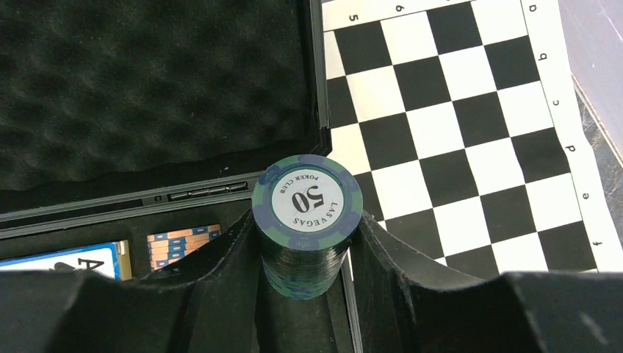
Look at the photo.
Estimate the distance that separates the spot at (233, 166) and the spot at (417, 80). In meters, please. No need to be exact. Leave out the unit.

0.16

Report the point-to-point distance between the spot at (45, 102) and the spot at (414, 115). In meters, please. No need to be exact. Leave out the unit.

0.23

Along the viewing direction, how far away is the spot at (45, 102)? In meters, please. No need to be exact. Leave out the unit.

0.15

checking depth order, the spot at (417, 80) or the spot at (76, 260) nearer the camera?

spot at (76, 260)

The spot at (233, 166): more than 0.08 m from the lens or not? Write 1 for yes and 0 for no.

1

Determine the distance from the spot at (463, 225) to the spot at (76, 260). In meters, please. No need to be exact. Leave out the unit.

0.25

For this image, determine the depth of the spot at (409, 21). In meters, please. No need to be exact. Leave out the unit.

0.24

